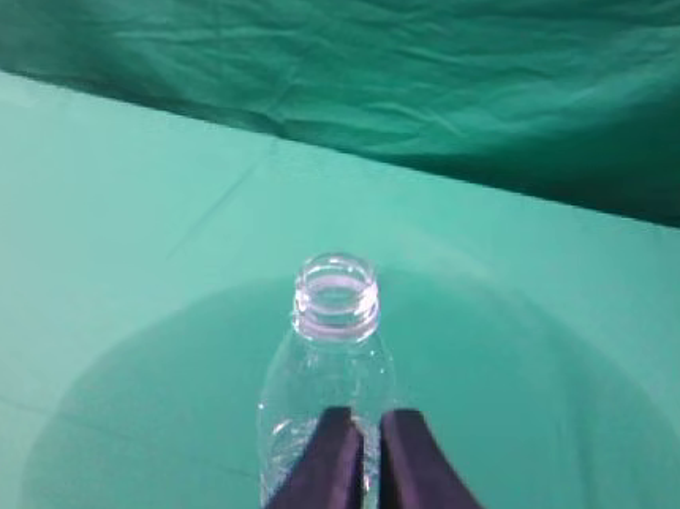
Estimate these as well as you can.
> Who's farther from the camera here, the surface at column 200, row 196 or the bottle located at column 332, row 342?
the surface at column 200, row 196
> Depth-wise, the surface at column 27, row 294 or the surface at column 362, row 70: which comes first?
the surface at column 27, row 294
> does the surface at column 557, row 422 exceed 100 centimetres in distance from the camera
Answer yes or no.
no
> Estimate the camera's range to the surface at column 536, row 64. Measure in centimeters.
approximately 63.8 centimetres
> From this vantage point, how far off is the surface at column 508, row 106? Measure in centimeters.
approximately 66.3 centimetres
